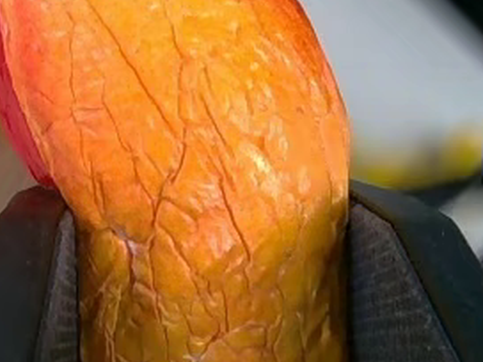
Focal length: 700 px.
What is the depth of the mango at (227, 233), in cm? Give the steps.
Actual span ≈ 3.3 cm
Endpoints: (80, 269), (349, 204)
Span in pixels = sqrt((349 - 80)^2 + (269 - 204)^2) = 277 px
Depth = focal length * actual span / span in pixels = 700 * 3.3 / 277 = 8.3 cm
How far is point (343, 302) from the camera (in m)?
0.084
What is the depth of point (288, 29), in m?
0.090
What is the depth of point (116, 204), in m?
0.079
